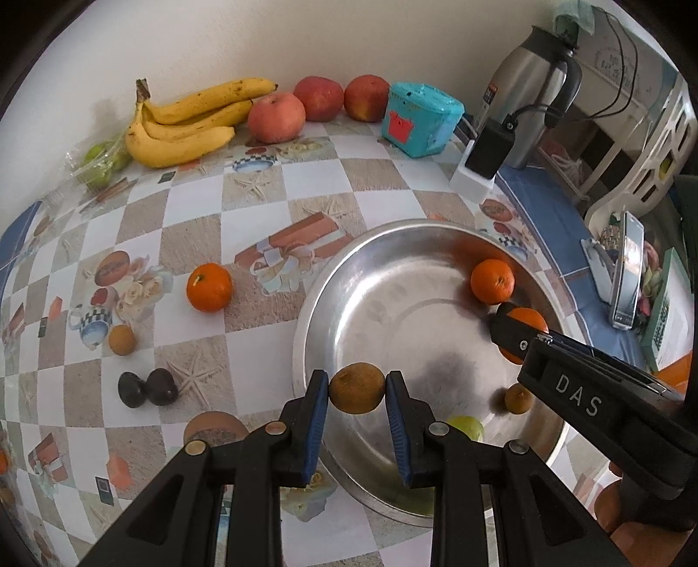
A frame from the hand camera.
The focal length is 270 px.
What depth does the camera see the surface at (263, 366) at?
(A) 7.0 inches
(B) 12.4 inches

(A) 7.0 inches

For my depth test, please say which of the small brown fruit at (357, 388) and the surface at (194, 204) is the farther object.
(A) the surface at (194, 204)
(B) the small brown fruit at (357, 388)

(A) the surface at (194, 204)

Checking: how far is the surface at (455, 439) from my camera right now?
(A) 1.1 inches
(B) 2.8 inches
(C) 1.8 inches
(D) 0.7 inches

(B) 2.8 inches

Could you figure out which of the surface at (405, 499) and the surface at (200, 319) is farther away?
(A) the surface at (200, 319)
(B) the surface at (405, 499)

(A) the surface at (200, 319)

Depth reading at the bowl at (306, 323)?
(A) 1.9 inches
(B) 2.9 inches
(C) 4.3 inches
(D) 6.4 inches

(D) 6.4 inches

